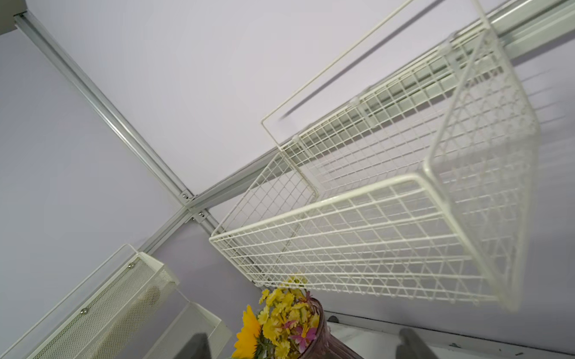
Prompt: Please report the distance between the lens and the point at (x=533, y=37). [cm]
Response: 17.8 cm

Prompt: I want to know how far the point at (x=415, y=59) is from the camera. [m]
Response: 0.252 m

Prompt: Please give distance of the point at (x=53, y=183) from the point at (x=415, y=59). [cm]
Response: 75.6 cm

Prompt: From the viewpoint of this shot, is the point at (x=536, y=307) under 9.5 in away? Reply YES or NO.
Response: NO

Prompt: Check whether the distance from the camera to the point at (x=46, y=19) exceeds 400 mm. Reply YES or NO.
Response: YES

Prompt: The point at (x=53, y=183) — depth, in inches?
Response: 26.0 in

